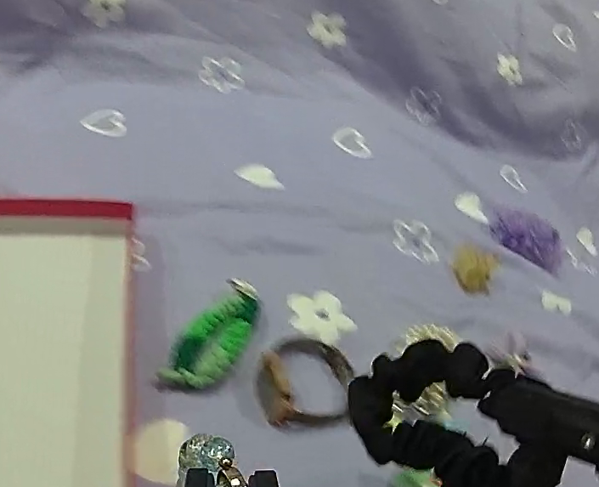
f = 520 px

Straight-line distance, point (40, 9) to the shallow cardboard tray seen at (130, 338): fourteen inches.
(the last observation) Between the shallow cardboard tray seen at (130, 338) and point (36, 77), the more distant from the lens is point (36, 77).
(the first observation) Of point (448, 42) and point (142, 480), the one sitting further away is point (448, 42).
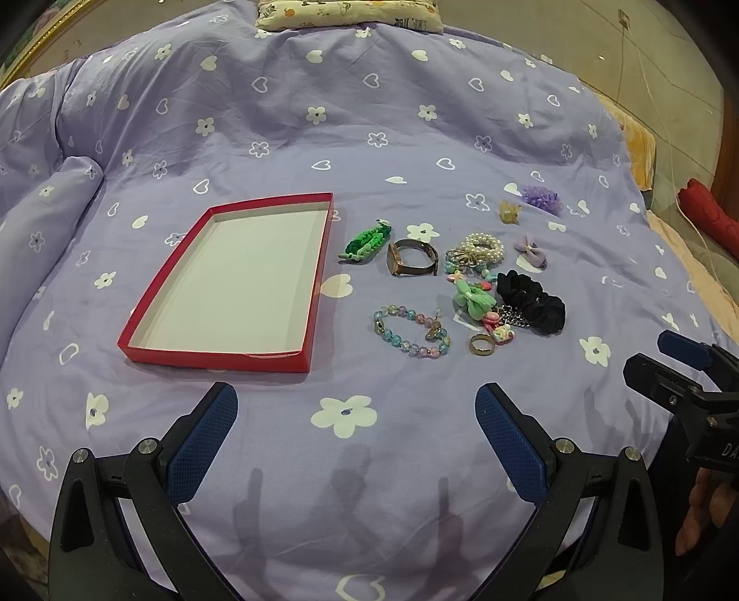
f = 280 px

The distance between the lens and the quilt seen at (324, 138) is twenty inches.
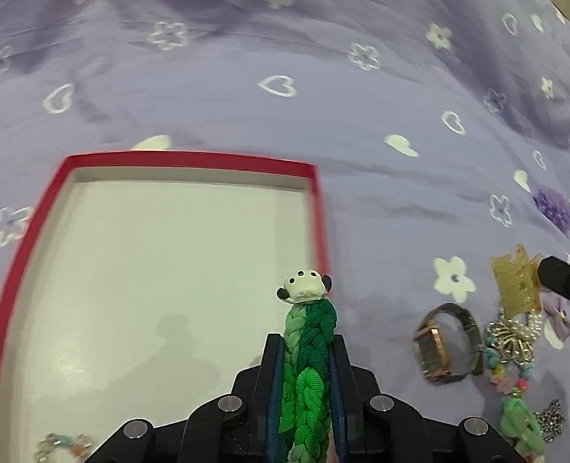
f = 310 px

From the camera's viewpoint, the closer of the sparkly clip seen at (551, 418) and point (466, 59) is the sparkly clip seen at (551, 418).
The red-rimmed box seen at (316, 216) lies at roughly eight inches from the camera.
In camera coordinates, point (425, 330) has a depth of seven inches.
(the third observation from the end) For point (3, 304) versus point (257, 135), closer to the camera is point (3, 304).
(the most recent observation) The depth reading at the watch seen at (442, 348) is seven inches.
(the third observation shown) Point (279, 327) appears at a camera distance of seven inches.
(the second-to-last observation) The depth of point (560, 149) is twenty inches.
